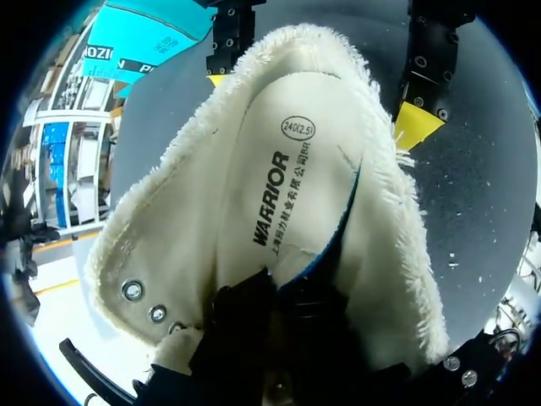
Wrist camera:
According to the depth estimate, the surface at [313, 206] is 8.2 centimetres from the camera.
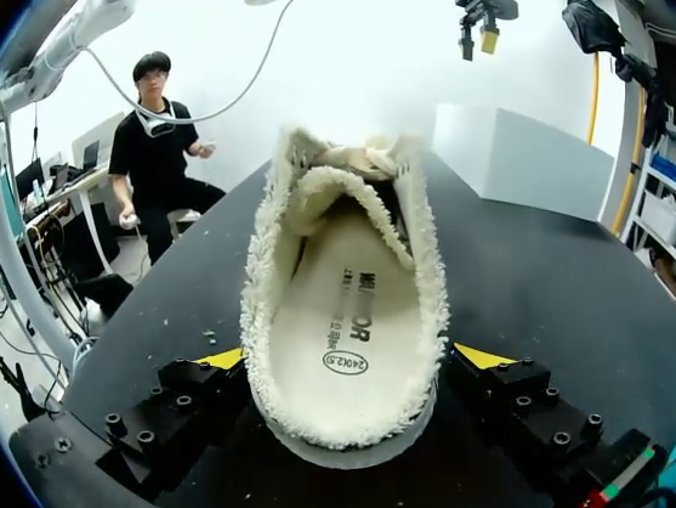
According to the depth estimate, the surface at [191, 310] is 15.0 centimetres from the camera.
